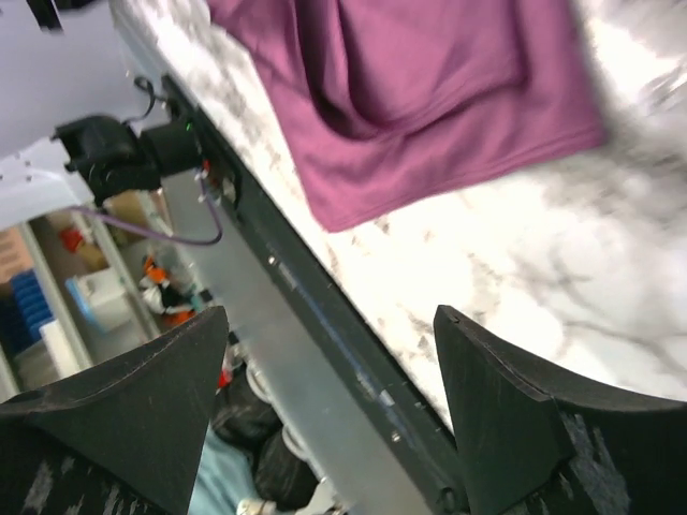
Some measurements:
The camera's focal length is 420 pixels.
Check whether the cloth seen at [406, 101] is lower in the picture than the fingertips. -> No.
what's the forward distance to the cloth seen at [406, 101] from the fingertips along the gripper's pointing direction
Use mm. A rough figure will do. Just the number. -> 128
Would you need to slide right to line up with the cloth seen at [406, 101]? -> Yes.
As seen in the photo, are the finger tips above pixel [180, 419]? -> Yes.
